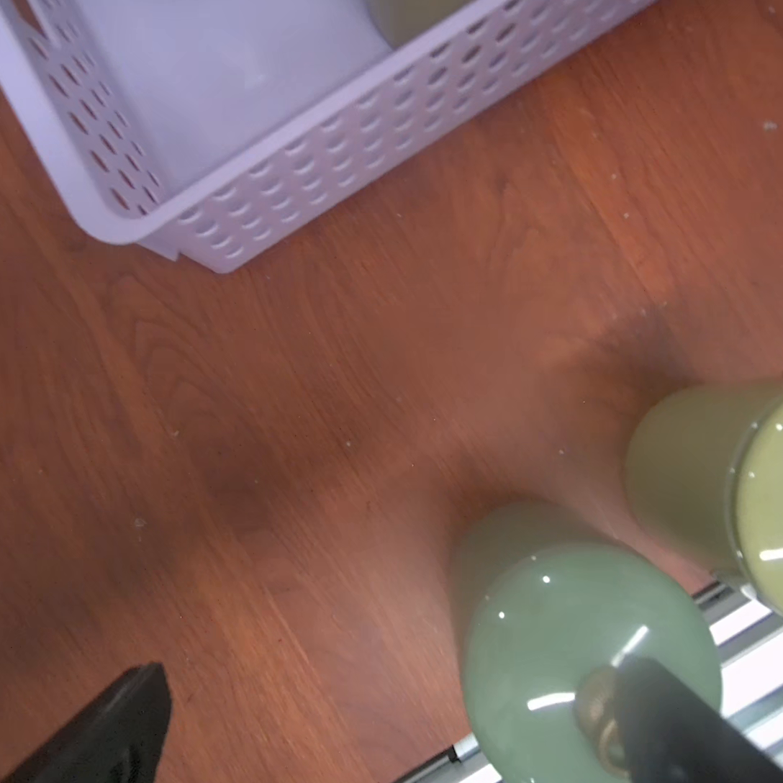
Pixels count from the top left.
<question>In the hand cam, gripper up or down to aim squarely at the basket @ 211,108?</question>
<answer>Up.</answer>
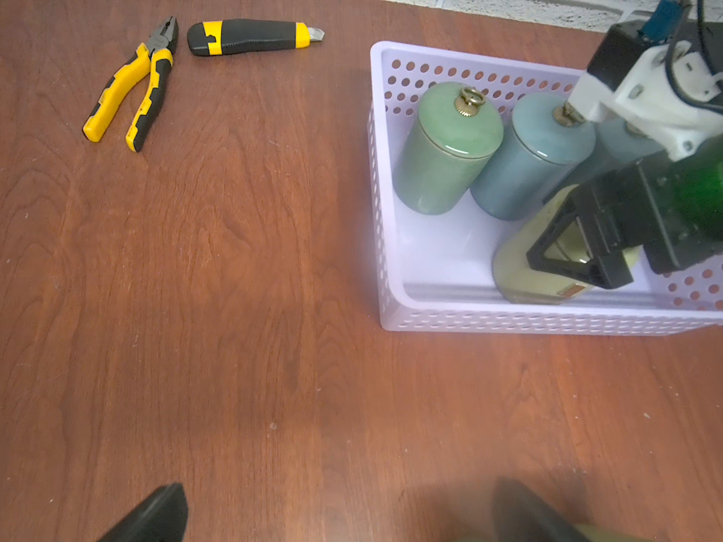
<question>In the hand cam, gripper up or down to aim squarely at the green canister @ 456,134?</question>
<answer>Up.</answer>
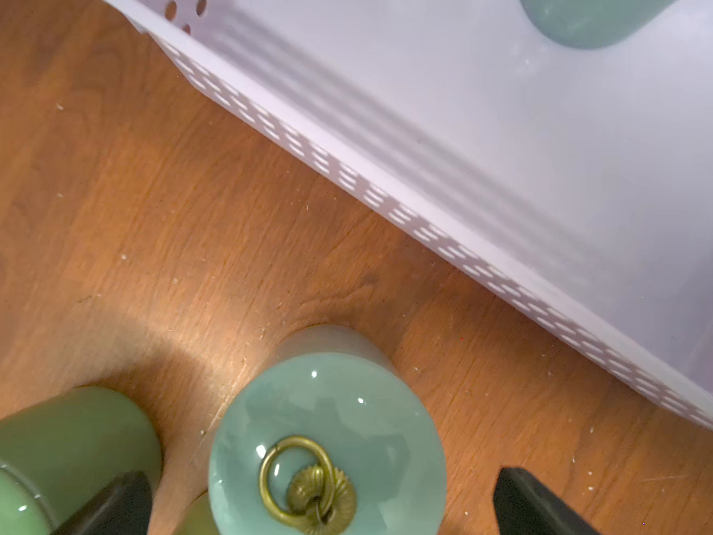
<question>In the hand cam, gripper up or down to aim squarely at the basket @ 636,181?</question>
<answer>Up.</answer>
